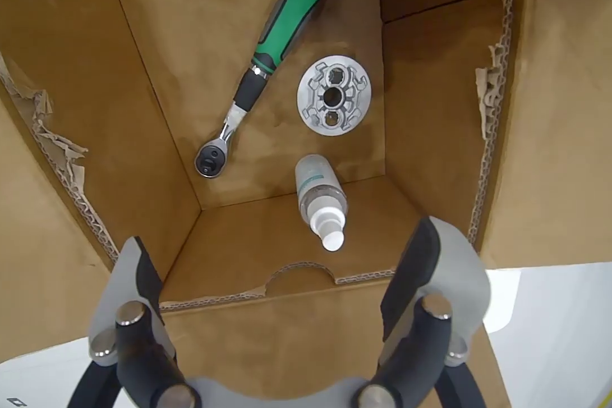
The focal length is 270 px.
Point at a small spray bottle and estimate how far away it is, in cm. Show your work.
Position in the image: (320, 198)
Edges: (300, 213), (344, 192)
Span in pixels = sqrt((344 - 300)^2 + (213 - 192)^2) = 49 px
Physical span ≈ 3.8 cm
Depth = focal length * physical span / span in pixels = 270 * 3.8 / 49 = 20.9 cm
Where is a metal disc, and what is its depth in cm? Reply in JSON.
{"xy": [335, 97], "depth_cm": 22.1}
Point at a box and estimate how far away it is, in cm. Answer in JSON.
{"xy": [23, 79], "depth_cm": 12.4}
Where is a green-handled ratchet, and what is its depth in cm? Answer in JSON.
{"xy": [263, 70], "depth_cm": 23.5}
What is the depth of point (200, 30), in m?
0.232
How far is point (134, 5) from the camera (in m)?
0.221
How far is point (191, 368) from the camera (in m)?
0.168
